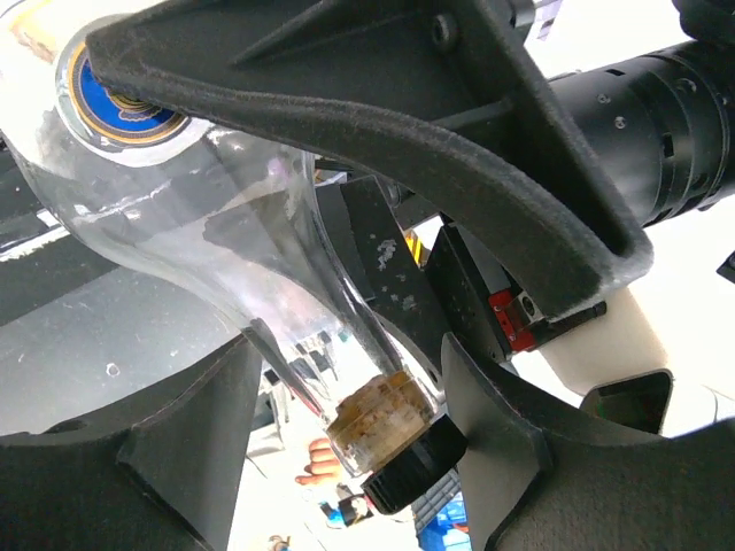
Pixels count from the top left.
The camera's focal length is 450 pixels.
How far laterally do the gripper fingers have to travel to be aligned with the bottle?

Left by 3.8 cm

How far does the camera sit from the bottle?

Roughly 11.8 cm

